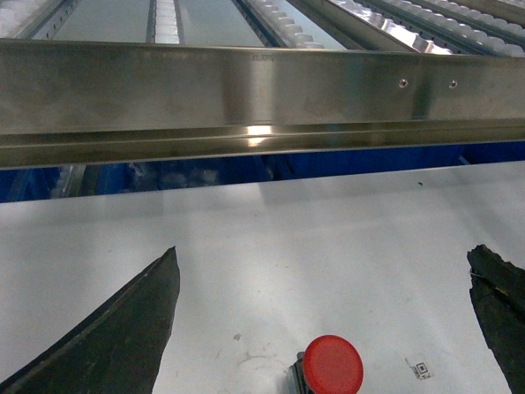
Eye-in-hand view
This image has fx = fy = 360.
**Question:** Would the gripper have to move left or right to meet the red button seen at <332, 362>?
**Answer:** Pretty sure it's right.

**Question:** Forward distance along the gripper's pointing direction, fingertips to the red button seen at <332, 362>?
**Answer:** 58 mm or so.

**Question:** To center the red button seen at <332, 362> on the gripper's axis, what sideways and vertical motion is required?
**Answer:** Move the gripper 15 mm to the right and 129 mm down.

